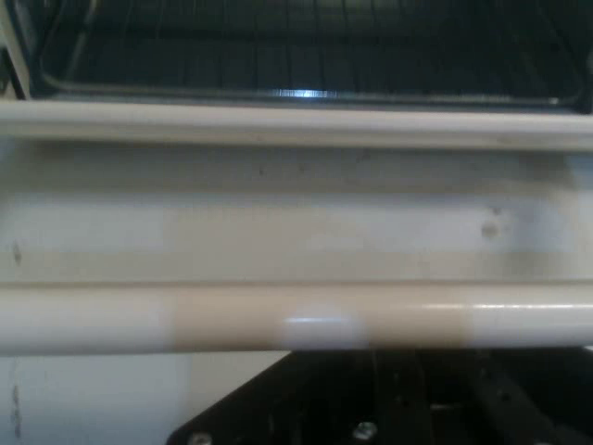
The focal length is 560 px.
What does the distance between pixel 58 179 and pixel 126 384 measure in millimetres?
156

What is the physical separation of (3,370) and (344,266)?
0.641ft

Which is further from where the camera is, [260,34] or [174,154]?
[260,34]

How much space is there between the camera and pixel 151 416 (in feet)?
0.932

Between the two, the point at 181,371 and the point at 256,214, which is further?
the point at 256,214

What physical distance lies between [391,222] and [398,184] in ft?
0.118

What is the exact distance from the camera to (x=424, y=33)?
0.502m

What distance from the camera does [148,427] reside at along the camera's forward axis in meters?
0.280

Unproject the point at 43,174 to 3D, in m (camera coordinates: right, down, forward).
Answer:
(-0.169, -0.031, 0.377)

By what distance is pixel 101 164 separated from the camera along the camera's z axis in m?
0.386

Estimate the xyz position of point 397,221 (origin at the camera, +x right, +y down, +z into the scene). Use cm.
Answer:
(6.6, 0.0, 37.2)

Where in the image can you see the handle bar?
(297, 320)

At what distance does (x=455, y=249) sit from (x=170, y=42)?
288mm

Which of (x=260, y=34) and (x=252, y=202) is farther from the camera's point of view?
(x=260, y=34)

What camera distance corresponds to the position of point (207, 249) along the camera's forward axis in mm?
349

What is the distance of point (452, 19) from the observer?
518 mm

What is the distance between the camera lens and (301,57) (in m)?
0.471

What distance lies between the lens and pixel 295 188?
0.385m
